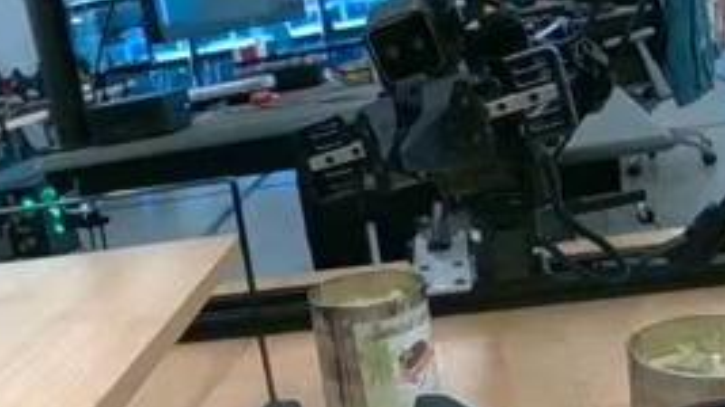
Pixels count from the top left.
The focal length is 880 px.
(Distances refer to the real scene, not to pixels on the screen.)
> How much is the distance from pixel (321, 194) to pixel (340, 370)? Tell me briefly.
About 13.7 cm apart.
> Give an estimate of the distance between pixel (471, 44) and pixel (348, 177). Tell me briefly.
Straight line: 11.8 cm.
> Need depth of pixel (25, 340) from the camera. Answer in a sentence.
It's about 36.9 cm away.
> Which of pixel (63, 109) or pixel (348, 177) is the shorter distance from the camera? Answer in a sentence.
Pixel (348, 177) sits closer.
